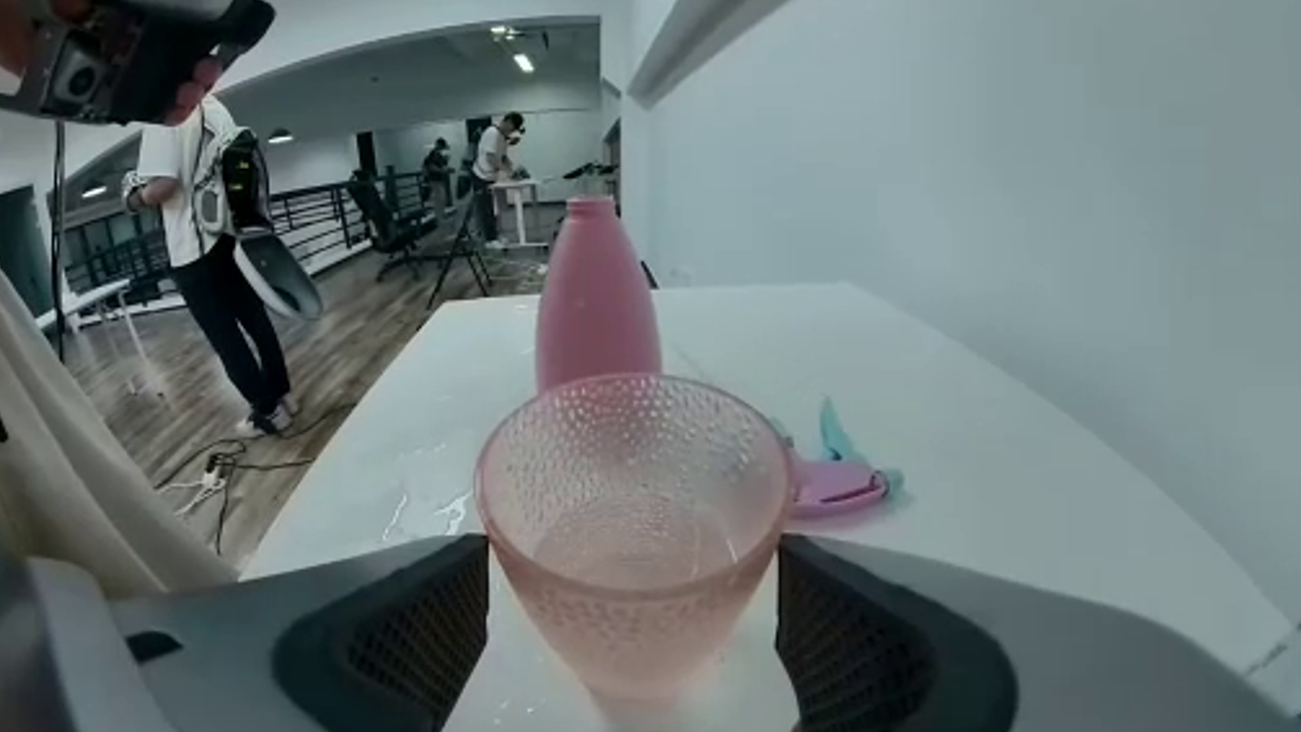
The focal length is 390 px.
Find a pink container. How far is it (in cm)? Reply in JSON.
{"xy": [598, 329], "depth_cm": 21.7}
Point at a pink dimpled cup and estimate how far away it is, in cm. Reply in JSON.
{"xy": [634, 500], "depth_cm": 12.4}
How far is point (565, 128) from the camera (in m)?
4.426
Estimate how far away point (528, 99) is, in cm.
419.3
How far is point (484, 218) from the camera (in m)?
3.987
